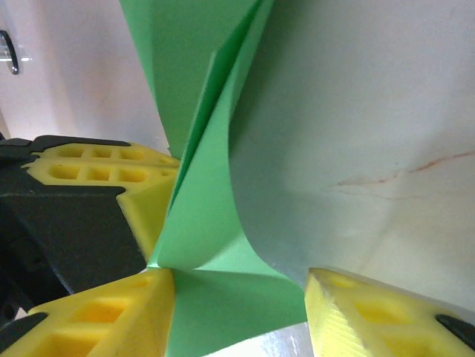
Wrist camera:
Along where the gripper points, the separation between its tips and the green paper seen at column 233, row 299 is 5 millimeters.
